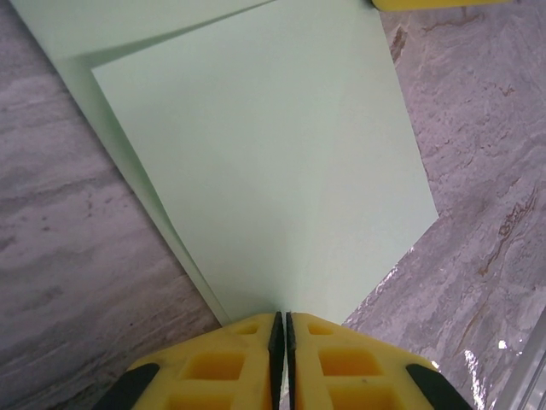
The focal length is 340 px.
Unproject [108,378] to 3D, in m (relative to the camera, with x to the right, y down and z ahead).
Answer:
(-0.036, 0.037, 0.071)

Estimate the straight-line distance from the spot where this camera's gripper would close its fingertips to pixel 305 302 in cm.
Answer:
1.2

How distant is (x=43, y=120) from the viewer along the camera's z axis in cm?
6.1

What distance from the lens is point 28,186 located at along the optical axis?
6.1cm

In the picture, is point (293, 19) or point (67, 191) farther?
point (293, 19)

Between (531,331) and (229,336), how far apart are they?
222 mm

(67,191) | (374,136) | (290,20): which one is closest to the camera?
(67,191)

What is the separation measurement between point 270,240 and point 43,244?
51 mm

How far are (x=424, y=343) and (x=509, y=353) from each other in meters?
0.094

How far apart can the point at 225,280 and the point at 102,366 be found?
0.104 ft

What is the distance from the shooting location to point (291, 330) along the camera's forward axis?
0.078 m

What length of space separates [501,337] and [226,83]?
0.653 feet

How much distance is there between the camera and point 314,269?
0.101m

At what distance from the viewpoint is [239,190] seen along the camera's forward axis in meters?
0.084

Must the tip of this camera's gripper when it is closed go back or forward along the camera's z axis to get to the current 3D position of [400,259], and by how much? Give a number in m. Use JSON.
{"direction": "forward", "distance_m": 0.032}

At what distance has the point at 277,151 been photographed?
9.0 centimetres

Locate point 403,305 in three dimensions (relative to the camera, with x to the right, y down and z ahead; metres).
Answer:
(0.049, 0.039, 0.129)

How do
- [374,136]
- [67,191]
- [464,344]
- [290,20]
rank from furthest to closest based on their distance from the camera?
[464,344] > [374,136] > [290,20] > [67,191]

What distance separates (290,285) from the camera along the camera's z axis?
0.096 m

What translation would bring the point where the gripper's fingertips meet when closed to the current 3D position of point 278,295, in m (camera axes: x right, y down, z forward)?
(-0.001, -0.010, 0.001)

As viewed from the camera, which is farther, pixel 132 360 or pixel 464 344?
pixel 464 344

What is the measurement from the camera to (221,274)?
0.274 ft

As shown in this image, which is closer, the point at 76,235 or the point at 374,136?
the point at 76,235

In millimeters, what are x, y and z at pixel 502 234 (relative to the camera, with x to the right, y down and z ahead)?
(118, 15, 173)

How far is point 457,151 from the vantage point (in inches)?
5.59

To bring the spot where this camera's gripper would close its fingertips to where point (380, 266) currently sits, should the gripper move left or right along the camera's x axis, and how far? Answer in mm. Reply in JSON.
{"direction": "right", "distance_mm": 36}
